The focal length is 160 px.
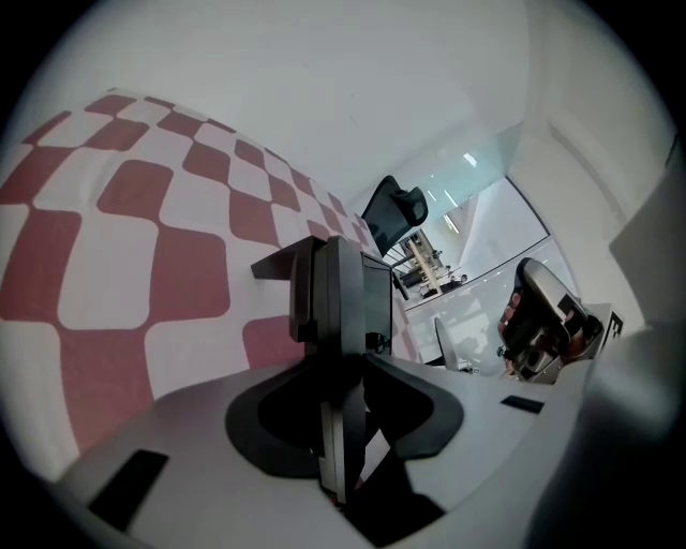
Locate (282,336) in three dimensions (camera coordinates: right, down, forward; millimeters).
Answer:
(-59, 56, 150)

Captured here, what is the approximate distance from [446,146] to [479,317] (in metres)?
1.63

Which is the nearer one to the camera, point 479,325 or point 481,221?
point 479,325

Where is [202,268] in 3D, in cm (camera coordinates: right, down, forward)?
(-12.1, -0.9, 11.4)

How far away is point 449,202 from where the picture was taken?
1.48m

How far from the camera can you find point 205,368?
3.38 inches

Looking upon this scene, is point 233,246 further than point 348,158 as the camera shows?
No

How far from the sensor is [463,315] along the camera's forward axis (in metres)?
1.50

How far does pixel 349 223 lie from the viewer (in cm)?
46.4

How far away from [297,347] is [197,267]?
12.1 centimetres

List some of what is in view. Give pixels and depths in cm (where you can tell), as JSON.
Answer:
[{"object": "checked cloth", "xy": [106, 269]}, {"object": "dark handset", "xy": [331, 280], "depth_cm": 9.4}]

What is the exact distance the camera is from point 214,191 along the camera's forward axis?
0.15 meters

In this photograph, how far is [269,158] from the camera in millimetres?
275

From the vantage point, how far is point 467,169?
110.2 cm

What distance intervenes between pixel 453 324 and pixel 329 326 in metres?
1.97

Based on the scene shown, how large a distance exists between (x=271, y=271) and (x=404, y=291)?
3.841 feet

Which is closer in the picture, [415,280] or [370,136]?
[370,136]

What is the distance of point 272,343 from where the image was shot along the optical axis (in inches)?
5.47
